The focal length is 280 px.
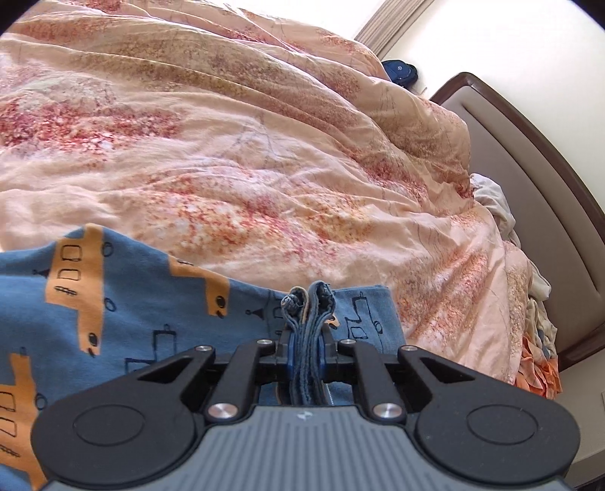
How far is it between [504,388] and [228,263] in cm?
19.6

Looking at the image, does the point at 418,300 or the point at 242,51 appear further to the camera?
the point at 242,51

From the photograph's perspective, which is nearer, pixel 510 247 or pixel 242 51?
pixel 242 51

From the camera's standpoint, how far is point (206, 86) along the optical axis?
34.6 centimetres

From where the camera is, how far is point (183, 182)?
0.230 metres

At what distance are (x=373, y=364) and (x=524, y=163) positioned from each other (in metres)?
1.578

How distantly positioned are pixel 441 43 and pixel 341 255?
2402mm

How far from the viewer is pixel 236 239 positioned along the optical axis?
0.737ft

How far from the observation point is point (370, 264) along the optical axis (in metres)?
0.293

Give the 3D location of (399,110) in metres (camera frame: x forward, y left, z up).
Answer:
(0.624, -0.242, 0.397)

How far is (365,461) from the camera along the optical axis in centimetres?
4.4

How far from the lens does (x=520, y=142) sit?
3.525 feet

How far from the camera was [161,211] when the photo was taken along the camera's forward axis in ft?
0.652

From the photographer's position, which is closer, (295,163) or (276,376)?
(276,376)

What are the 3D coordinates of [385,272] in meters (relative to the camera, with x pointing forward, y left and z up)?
(0.301, -0.088, -0.010)

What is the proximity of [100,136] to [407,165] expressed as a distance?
1.886 feet

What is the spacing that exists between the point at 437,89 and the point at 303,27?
1.291 meters

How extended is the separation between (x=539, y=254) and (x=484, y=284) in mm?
950

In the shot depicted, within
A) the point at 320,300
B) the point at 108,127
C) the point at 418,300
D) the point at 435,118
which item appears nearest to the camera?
the point at 320,300

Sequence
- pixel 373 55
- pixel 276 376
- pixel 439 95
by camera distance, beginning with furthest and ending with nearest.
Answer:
pixel 439 95
pixel 373 55
pixel 276 376

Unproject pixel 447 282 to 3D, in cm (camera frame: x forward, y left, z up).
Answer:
(38.3, -21.1, -2.9)

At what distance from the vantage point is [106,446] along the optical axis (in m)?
0.038

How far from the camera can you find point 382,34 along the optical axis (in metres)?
1.829
